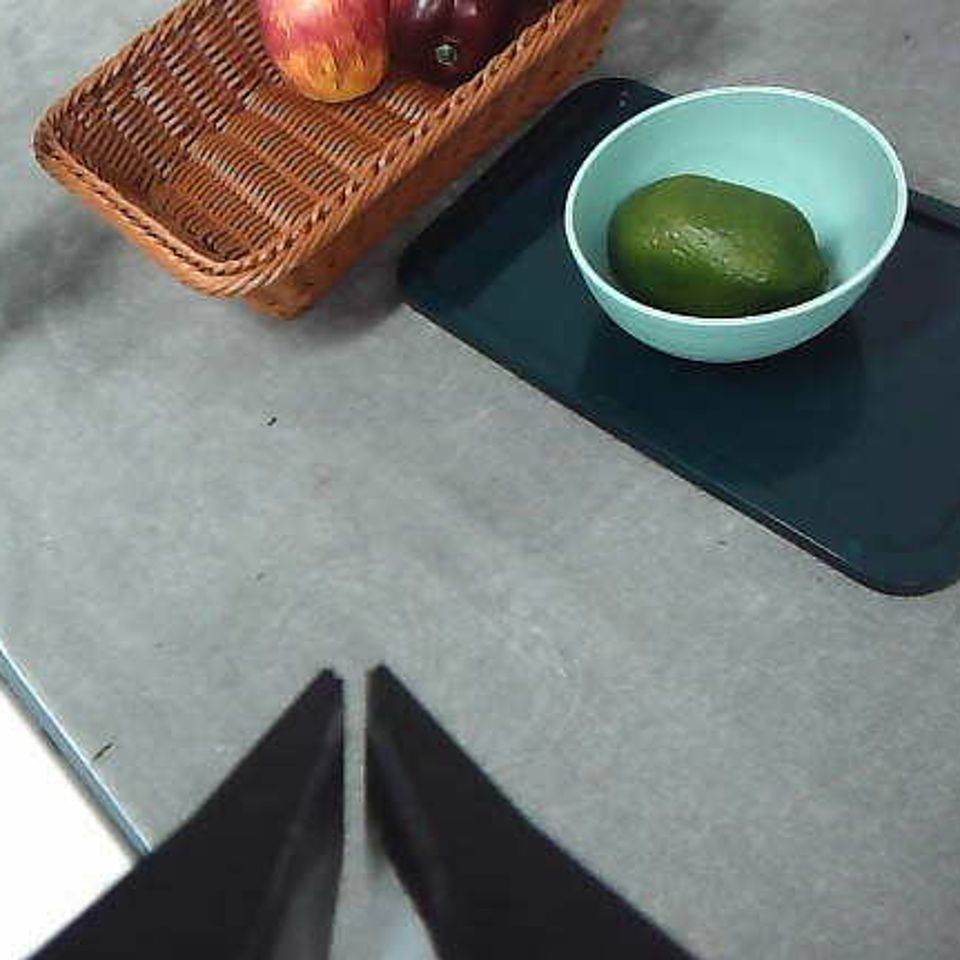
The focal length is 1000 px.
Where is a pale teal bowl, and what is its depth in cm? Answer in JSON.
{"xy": [794, 145], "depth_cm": 40.2}
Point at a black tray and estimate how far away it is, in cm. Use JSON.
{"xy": [903, 457], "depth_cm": 36.7}
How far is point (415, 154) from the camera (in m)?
0.430
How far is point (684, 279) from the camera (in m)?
0.383
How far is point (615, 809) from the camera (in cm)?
33.5
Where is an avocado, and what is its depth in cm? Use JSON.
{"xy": [700, 246], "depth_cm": 37.7}
